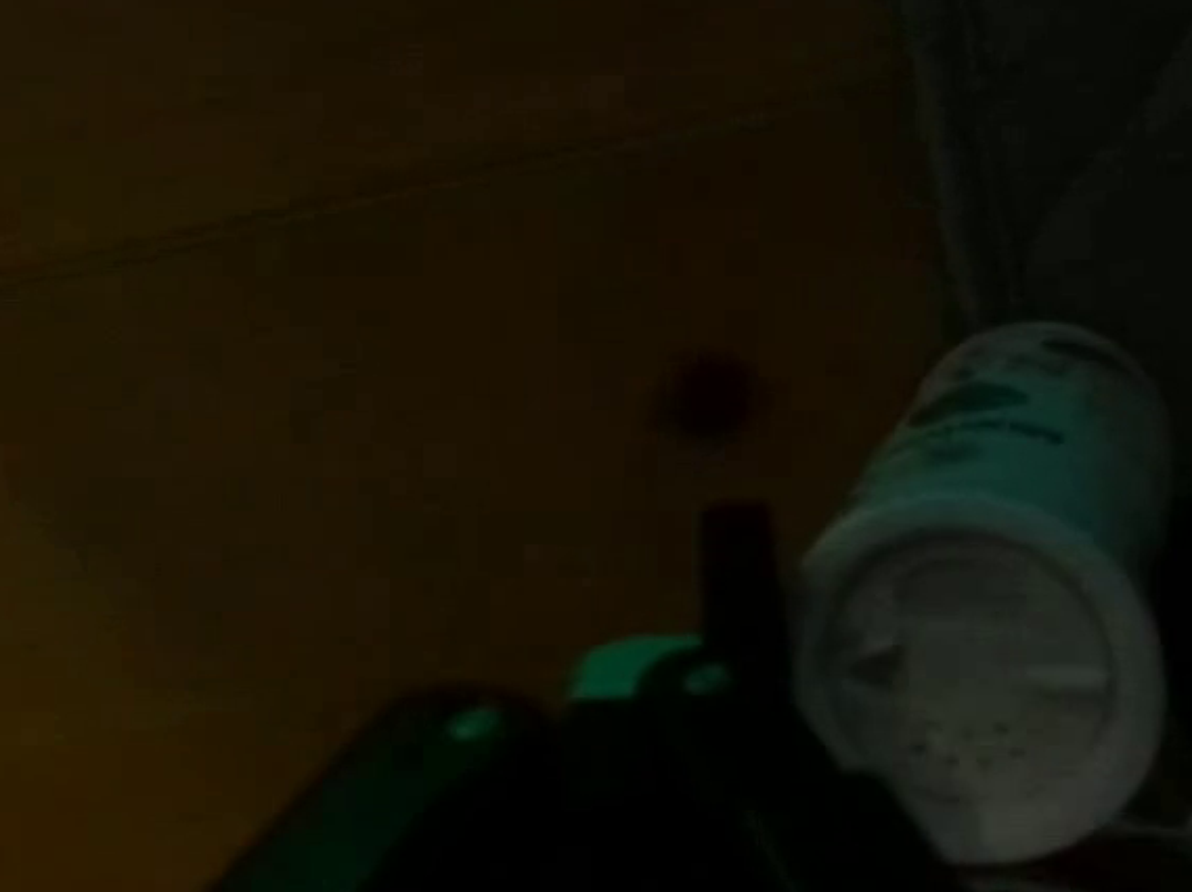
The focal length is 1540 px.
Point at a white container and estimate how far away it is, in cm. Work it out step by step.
Location: (975, 637)
Opposite edges: (801, 587), (1143, 597)
Span in the image = sqrt((1143 - 801)**2 + (597 - 587)**2) = 342 px
Physical span ~ 3.3 cm
Depth = focal length * physical span / span in the image = 1540 * 3.3 / 342 = 14.9 cm
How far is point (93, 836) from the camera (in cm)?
26.5
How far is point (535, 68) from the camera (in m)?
0.238
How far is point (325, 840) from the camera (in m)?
0.104
